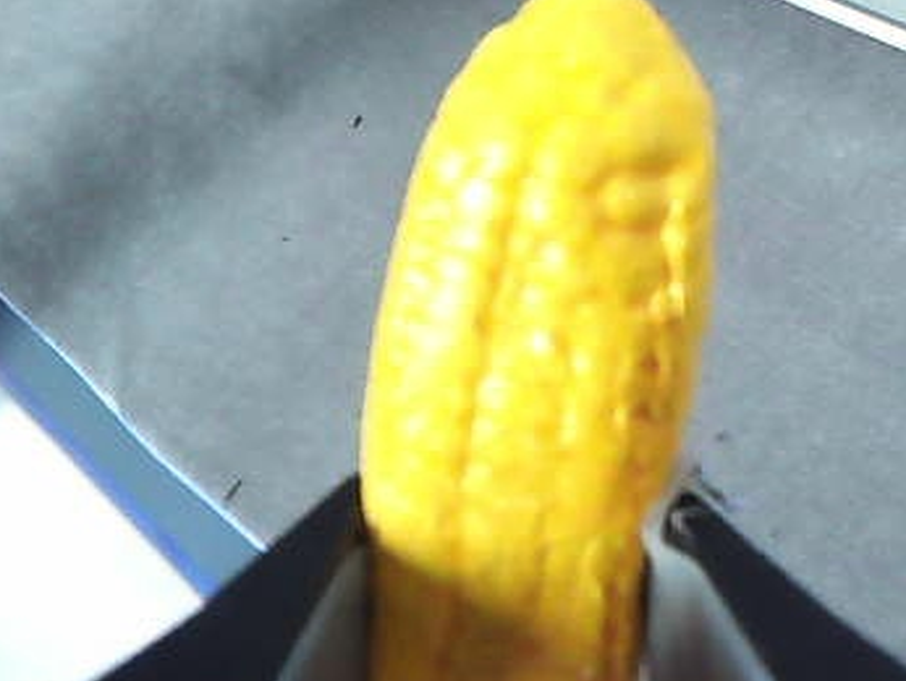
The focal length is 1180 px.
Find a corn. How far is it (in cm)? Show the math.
Pixel: (540, 320)
Endpoints: (365, 426), (670, 476)
Size in pixels = sqrt((670 - 365)**2 + (476 - 426)**2) = 309 px
Real size ~ 3.0 cm
Distance = focal length * real size / size in pixels = 1180 * 3.0 / 309 = 11.5 cm
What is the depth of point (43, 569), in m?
0.462
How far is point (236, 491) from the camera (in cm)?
44.9
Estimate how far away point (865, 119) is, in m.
0.417
